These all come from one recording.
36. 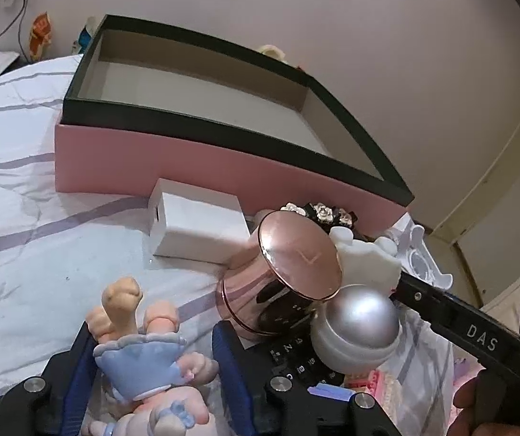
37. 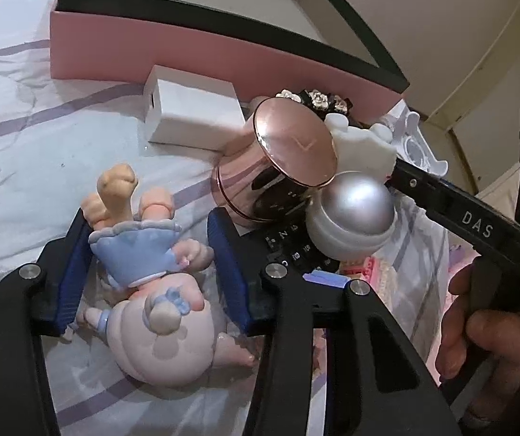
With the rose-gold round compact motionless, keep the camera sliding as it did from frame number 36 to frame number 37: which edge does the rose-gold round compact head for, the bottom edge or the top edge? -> The top edge
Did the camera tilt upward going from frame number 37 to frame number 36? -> Yes
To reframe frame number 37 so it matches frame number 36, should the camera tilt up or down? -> Up
